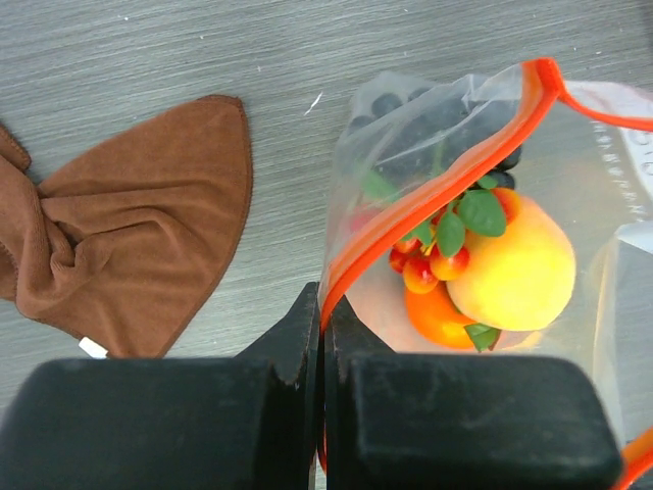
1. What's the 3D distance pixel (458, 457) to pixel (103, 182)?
38.0cm
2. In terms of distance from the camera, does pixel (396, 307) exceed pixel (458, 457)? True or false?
true
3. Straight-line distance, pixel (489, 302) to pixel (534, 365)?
21.9cm
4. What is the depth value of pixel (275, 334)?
9.6cm
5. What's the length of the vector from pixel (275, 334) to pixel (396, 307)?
27.5cm
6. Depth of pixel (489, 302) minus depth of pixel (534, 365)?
20.3cm
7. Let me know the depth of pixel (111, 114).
34.9cm
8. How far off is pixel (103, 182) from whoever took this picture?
34.3cm
